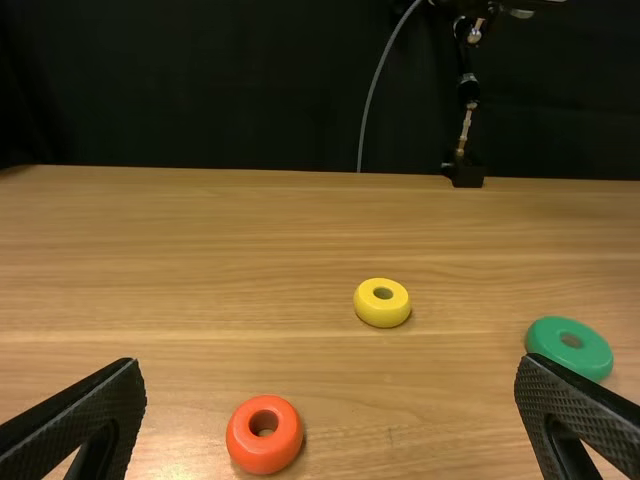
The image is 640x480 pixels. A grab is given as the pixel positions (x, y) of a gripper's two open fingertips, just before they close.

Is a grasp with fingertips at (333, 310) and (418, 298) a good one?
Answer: Yes

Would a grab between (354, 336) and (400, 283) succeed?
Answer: Yes

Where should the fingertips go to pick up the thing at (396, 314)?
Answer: [[340, 300], [421, 316]]

